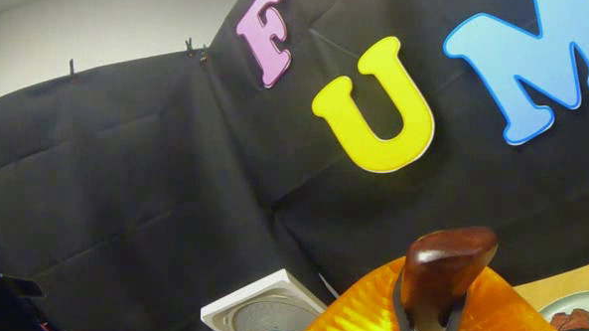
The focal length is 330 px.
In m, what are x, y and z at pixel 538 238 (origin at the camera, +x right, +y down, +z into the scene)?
(0.469, 0.192, 0.492)

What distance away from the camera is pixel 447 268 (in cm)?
7.7

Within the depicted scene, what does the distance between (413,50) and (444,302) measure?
2.018 ft

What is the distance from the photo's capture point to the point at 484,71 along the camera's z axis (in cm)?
49.2

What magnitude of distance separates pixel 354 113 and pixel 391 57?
163 millimetres

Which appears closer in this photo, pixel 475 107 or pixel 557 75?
pixel 557 75

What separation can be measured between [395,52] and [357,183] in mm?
352

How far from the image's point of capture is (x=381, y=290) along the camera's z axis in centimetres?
10.4

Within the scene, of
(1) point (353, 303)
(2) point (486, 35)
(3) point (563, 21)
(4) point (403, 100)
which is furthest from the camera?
(4) point (403, 100)

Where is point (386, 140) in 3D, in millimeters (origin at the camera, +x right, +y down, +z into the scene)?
(197, -60, 656)

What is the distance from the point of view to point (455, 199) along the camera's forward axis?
58.1cm

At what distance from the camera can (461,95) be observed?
1.755 feet

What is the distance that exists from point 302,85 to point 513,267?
2.257 feet

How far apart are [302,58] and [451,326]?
0.752m

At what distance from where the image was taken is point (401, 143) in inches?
24.65

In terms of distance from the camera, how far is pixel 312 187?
0.836m

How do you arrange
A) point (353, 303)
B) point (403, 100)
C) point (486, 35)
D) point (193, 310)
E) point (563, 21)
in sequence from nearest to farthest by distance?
1. point (353, 303)
2. point (563, 21)
3. point (486, 35)
4. point (403, 100)
5. point (193, 310)

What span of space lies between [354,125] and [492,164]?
12.27 inches

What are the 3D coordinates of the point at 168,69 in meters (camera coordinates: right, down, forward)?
(-0.431, -0.311, 0.931)

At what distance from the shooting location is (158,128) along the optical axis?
0.910 metres

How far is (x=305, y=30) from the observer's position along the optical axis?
2.351 ft

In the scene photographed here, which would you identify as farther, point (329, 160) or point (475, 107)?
point (329, 160)

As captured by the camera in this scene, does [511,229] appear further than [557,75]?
Yes
